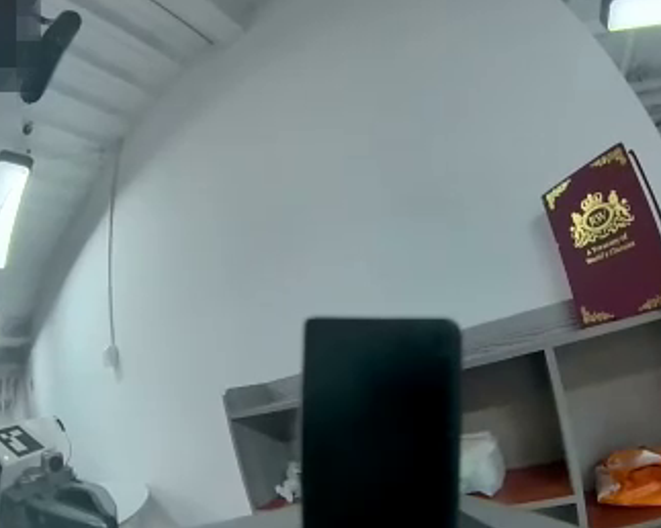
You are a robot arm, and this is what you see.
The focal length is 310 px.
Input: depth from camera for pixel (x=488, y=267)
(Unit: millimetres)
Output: 505 mm.
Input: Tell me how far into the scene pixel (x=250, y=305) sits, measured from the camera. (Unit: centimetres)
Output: It's 83.3 cm away.
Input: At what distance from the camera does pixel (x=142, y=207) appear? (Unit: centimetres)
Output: It's roughly 142.4 cm from the lens.
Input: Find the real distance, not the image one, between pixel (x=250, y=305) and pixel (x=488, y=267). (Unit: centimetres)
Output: Close to 59.9 cm.
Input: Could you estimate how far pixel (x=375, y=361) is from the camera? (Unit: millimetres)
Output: I'd say 55 mm.
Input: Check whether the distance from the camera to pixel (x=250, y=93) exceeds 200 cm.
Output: no
